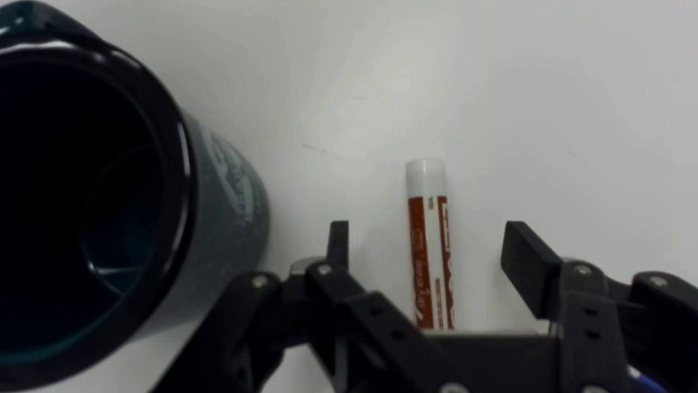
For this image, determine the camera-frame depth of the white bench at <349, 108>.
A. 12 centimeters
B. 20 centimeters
B.

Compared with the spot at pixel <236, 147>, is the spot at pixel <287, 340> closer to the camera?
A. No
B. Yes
B.

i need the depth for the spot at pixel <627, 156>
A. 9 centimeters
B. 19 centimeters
B.

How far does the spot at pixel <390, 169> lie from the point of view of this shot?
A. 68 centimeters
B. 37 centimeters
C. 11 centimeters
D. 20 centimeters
D.

